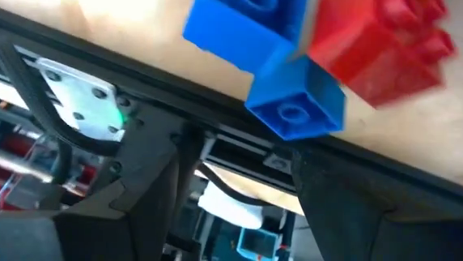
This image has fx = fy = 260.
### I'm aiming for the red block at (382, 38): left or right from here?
Right.

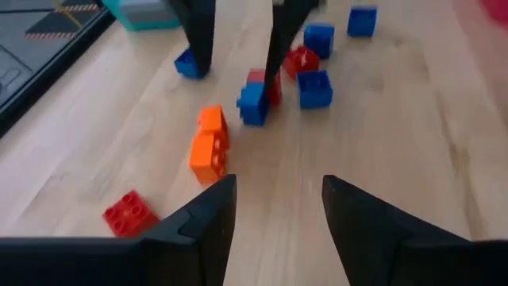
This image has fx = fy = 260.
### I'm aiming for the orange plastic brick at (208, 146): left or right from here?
Left.

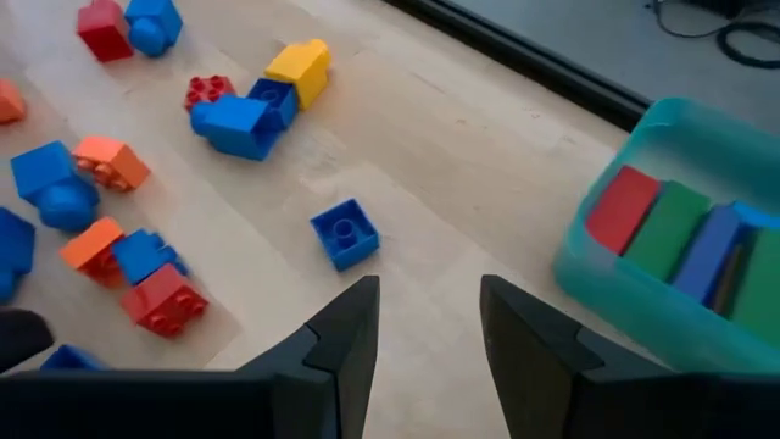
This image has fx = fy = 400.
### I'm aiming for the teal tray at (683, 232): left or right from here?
Right.

